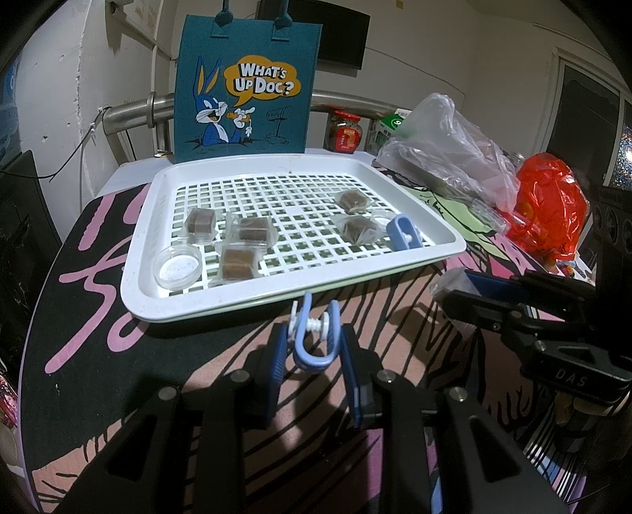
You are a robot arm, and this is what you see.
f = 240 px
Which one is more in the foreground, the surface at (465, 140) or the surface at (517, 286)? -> surface at (517, 286)
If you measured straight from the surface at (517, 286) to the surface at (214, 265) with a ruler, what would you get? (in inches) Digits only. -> 9.0
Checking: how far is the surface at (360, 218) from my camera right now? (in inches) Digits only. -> 9.0
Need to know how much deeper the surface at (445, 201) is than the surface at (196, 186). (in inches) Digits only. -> 4.9
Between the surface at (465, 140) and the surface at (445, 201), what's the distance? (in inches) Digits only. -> 5.6
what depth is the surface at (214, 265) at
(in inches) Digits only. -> 7.1
